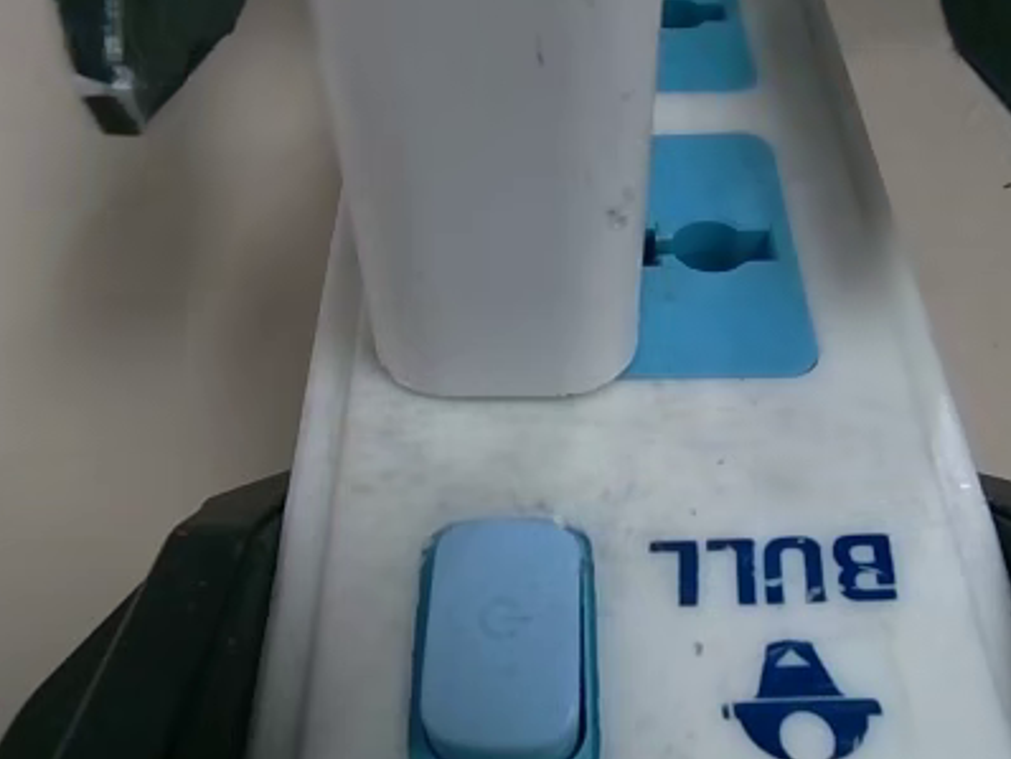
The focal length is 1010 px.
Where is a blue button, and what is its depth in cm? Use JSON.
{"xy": [504, 651], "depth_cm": 6.9}
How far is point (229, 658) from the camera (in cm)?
7.0
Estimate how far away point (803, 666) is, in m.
0.071
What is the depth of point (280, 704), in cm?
7.0
